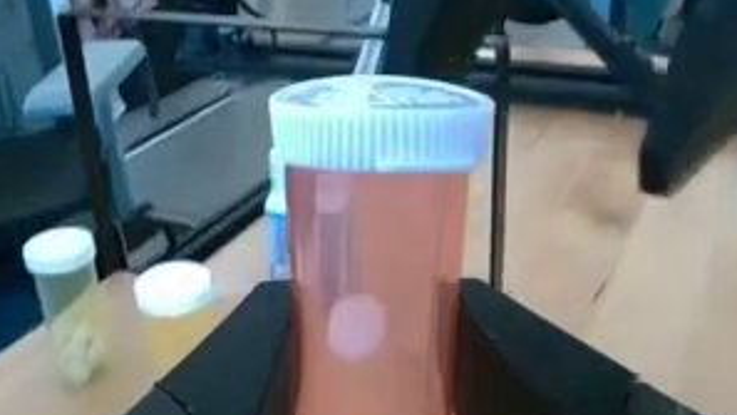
> How much distance separates the camera from the surface at x=730, y=108? Give it in centimetres. Round it.
~11 cm
> Let me check the distance from the surface at x=621, y=115 to the surface at x=366, y=65. Give it in centimetres. Round it.
~23 cm
> Tell me if the surface at x=366, y=65 is farther away than the surface at x=21, y=287.
no
> I'd like to know the distance between the surface at x=199, y=408 and the surface at x=730, y=108. Give it in centimetres. Round it.
~8 cm
